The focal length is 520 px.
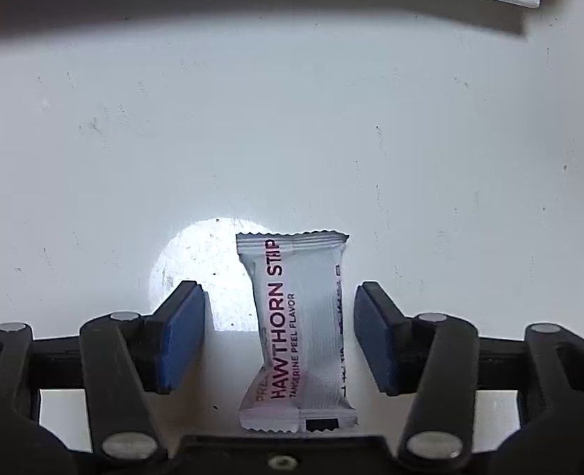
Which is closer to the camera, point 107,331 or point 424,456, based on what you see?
point 424,456

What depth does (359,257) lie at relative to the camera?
0.18 meters

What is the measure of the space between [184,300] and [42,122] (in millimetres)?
102

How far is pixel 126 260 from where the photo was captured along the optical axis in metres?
0.17

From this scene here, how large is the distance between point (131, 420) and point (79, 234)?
0.396 ft

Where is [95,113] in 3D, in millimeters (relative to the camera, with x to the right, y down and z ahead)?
(-75, -46, 184)

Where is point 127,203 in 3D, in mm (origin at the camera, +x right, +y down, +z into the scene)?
(-58, -11, 177)

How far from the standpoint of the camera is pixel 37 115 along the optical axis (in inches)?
7.20

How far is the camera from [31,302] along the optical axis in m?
0.17

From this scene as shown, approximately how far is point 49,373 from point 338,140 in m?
0.13

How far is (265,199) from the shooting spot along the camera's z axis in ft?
0.59

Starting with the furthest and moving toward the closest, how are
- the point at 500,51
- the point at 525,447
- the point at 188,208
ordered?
the point at 500,51 > the point at 188,208 > the point at 525,447

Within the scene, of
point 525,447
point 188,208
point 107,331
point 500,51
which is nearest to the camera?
point 525,447

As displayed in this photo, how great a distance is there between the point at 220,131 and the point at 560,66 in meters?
0.15

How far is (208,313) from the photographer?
0.17 m

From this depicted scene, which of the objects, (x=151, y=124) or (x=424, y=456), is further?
(x=151, y=124)

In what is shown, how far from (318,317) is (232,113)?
0.266 feet

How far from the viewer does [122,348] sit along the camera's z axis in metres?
0.09

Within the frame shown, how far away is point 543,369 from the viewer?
0.08 m

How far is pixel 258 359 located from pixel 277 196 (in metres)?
0.06

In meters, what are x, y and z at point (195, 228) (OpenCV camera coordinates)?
(-0.033, -0.003, 0.176)

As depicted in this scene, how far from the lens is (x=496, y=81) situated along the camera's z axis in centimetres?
19.6

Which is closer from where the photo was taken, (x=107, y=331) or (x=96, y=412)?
(x=96, y=412)
